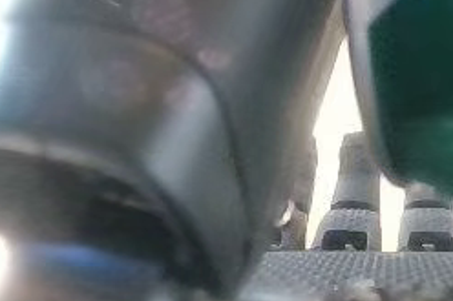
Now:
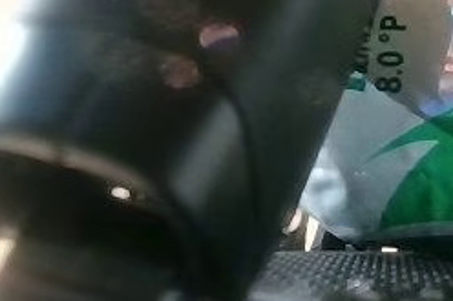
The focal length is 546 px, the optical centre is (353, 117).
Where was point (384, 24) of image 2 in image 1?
moved
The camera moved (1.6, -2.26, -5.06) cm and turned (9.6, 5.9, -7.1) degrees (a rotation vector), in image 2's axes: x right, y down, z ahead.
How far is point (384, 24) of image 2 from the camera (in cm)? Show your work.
Match in image 1: it moved, so can't triangulate
Depth by eye ≈ 7.9 cm
